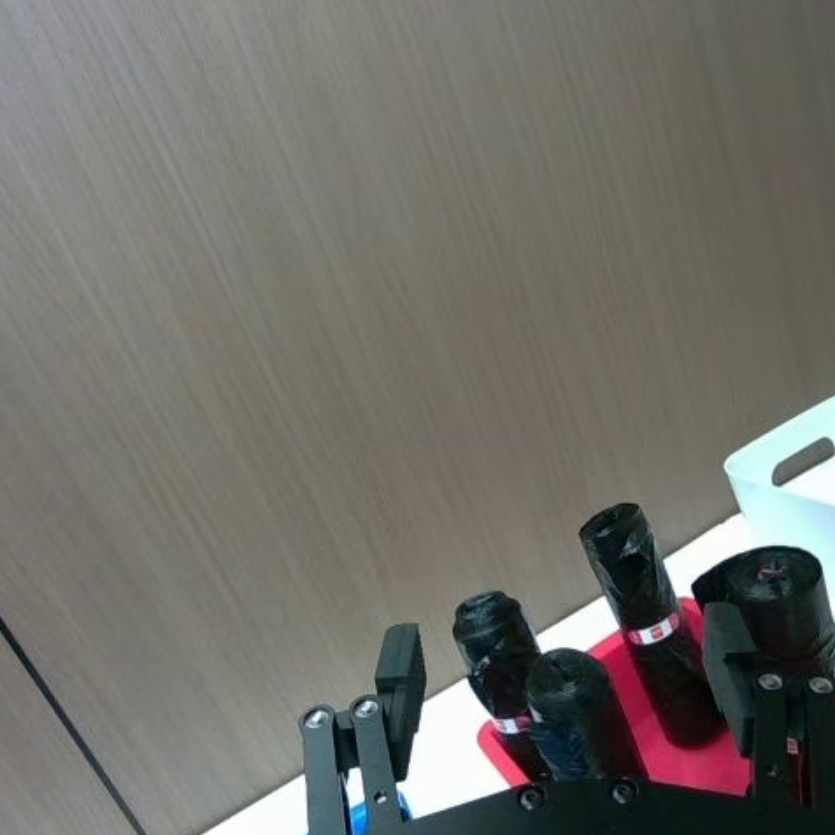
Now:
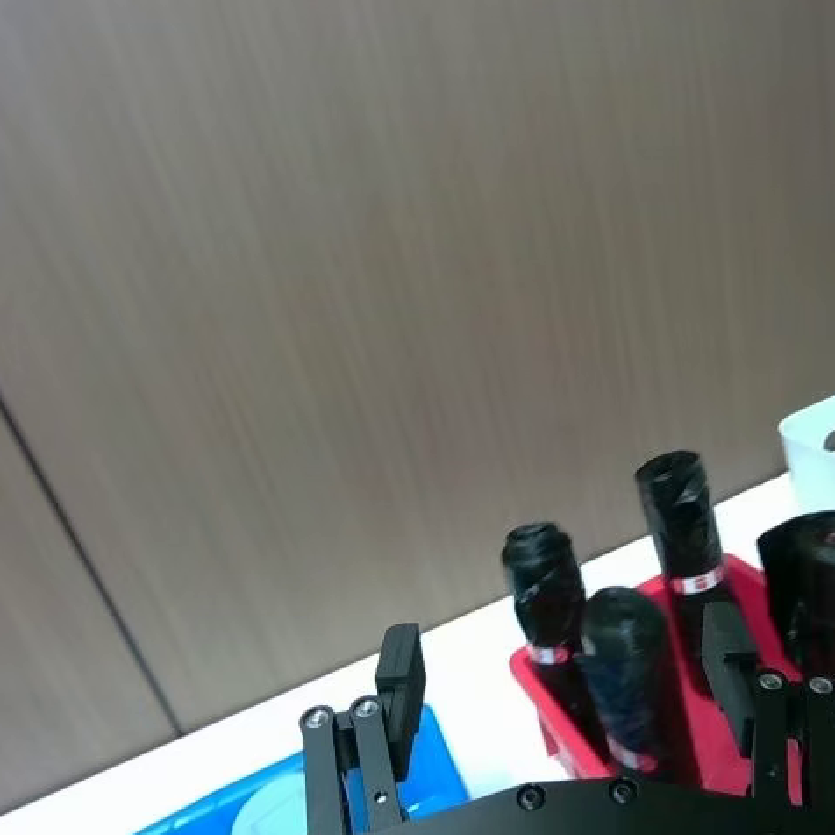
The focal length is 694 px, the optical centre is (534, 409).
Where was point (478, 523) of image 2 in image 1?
[443, 597]
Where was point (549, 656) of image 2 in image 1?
[512, 726]
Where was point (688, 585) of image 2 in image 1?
[645, 635]
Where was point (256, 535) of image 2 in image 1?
[219, 638]
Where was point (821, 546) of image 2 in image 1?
[753, 584]
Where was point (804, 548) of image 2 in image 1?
[737, 588]
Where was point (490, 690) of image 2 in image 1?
[469, 767]
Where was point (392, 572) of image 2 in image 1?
[361, 658]
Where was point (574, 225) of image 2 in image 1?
[502, 296]
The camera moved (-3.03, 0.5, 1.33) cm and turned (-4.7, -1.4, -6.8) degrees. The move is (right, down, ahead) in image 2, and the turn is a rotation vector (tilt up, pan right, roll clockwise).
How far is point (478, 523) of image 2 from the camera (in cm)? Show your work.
Same point in image 1: (443, 597)
Lens distortion: small
Corrected for the turn = (443, 597) rotated by (4.7, 1.4, 6.8) degrees = (444, 526)
Shift in x = 444 - 478 = -34 px
Pixels from centre = 444 - 534 = -90 px
Depth = (focal length * move right - pixels from centre * move ahead) / shift = (694 * (-3.03) - (-90) * 1.33) / (-34) = (-2102.82 - (-119.7)) / (-34) = -1983.12 / (-34) = 58.3 cm
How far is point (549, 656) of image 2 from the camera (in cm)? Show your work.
Same point in image 1: (512, 726)
Lens distortion: small
Corrected for the turn = (512, 726) rotated by (4.7, 1.4, 6.8) degrees = (497, 656)
Shift in x = 497 - 549 = -52 px
Pixels from centre = 497 - 534 = -37 px
Depth = (focal length * move right - pixels from centre * move ahead) / shift = (694 * (-3.03) - (-37) * 1.33) / (-52) = (-2102.82 - (-49.21)) / (-52) = -2053.61 / (-52) = 39.5 cm
